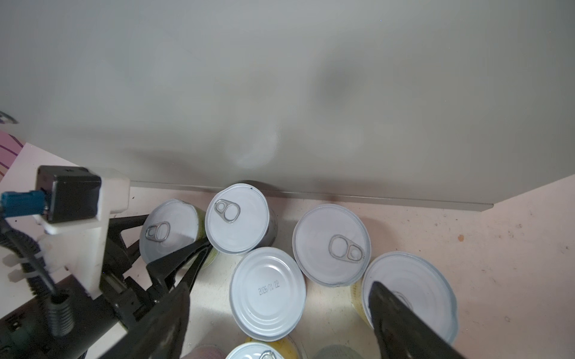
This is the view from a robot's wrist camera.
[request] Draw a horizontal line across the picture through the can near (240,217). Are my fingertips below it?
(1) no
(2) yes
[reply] (2) yes
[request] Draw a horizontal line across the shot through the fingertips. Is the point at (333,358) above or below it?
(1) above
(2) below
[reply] (2) below
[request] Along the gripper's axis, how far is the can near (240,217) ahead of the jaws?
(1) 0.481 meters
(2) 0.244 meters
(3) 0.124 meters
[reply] (3) 0.124 meters
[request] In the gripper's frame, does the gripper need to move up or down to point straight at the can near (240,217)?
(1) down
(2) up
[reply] (1) down
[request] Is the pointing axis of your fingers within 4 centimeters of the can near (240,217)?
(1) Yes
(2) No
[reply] (2) No
